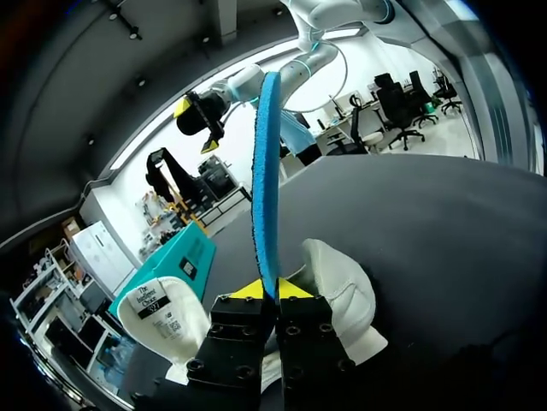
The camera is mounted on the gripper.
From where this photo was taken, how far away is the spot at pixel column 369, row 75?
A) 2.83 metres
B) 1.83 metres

A)

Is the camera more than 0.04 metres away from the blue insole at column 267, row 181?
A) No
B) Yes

B)

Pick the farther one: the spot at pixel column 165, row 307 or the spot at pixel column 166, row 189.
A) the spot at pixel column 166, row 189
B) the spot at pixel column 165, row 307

A)

